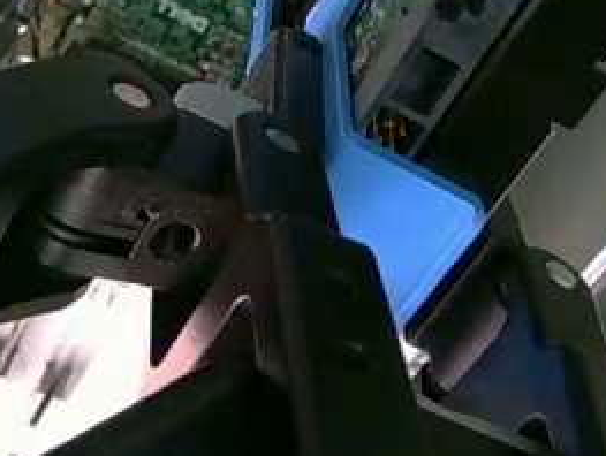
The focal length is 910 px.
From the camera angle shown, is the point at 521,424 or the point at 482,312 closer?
the point at 521,424

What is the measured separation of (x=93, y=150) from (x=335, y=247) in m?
0.029

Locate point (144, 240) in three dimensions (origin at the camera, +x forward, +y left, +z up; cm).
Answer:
(10.9, 1.9, -0.1)

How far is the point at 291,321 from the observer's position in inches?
3.29

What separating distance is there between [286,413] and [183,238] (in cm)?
4.2

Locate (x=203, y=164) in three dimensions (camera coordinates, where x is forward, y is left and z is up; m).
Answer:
(0.114, 0.012, 0.008)

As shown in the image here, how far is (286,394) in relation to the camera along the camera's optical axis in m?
0.077

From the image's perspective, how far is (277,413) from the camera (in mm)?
78

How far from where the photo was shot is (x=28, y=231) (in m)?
0.103

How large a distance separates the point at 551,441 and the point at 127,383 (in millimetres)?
509

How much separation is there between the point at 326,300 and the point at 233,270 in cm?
1.5

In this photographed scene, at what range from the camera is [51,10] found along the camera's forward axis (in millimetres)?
427

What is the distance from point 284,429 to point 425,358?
0.064m

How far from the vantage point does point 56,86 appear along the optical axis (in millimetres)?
104

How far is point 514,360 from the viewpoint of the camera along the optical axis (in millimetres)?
115

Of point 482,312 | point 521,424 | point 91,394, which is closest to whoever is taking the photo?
point 521,424

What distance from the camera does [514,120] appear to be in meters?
0.136

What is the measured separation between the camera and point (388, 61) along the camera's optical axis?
0.452 feet

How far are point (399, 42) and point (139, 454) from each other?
83 millimetres

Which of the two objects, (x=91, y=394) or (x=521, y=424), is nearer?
(x=521, y=424)

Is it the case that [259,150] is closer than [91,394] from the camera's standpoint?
Yes

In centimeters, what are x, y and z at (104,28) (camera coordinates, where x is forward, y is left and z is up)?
(43.6, 9.5, 9.6)

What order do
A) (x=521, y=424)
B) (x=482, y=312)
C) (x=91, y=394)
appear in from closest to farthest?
(x=521, y=424) < (x=482, y=312) < (x=91, y=394)
